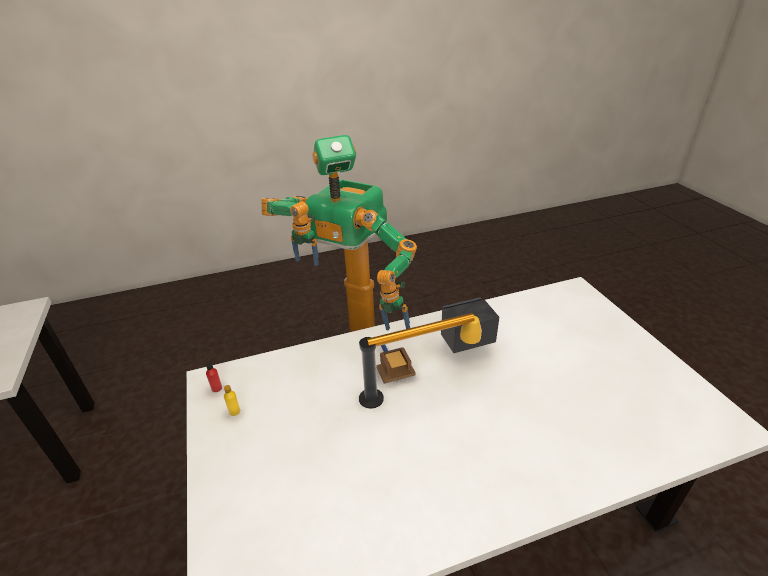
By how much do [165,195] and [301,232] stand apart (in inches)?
89.83

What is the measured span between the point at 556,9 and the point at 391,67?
4.684 ft

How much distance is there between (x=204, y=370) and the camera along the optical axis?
2.067m

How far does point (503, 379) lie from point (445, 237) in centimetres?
266.5

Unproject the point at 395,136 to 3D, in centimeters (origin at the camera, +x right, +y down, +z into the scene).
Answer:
(9.5, -125.0, 397.0)

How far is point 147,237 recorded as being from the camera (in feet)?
12.356

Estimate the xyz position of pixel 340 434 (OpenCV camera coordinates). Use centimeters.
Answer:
(-16.1, 54.1, 177.6)

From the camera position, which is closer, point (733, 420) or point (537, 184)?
point (733, 420)

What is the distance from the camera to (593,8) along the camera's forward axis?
3.915m

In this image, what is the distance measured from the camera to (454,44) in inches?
146.19

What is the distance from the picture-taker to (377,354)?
2.116 m

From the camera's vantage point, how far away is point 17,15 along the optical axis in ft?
9.212

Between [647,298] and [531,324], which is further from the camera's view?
[647,298]

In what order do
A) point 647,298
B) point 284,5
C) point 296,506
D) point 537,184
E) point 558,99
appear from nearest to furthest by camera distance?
point 296,506
point 284,5
point 647,298
point 558,99
point 537,184

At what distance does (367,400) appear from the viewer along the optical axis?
188.5 centimetres

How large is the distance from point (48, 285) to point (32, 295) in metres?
0.148

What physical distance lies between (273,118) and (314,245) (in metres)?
2.098

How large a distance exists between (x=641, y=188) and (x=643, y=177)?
13.0 cm

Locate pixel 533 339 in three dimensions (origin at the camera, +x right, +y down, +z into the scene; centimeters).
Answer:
(67.3, 23.2, 216.6)

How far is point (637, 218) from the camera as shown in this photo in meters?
4.692

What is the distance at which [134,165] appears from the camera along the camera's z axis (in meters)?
3.452

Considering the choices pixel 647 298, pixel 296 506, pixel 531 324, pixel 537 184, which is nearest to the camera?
pixel 296 506

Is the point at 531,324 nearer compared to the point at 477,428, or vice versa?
the point at 477,428
